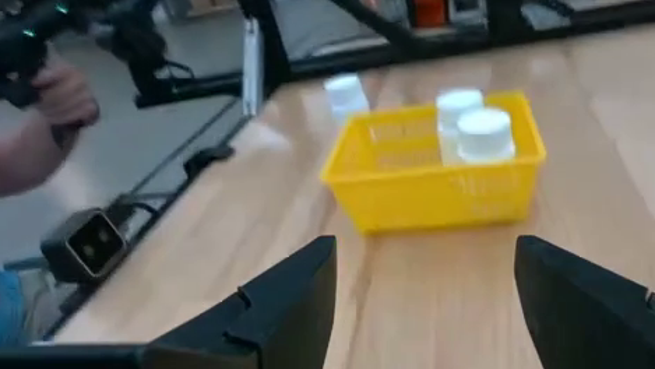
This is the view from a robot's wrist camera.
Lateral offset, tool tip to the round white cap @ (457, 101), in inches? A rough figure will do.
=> Measured sideways from the fingers, the position of the round white cap @ (457, 101) is 2 inches to the right.
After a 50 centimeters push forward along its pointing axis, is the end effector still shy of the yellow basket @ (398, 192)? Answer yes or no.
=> no
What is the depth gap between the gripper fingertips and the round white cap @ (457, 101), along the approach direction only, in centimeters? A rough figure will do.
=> Measured along the approach axis, the fingertips are short of the round white cap @ (457, 101) by 25 centimeters.
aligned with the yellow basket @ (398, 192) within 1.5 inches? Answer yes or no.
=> no
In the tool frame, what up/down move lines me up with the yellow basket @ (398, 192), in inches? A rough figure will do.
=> In the gripper frame, the vertical correction needed to align with the yellow basket @ (398, 192) is 3 inches down.
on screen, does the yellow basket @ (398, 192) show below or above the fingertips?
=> In the image, the yellow basket @ (398, 192) is above the fingertips.
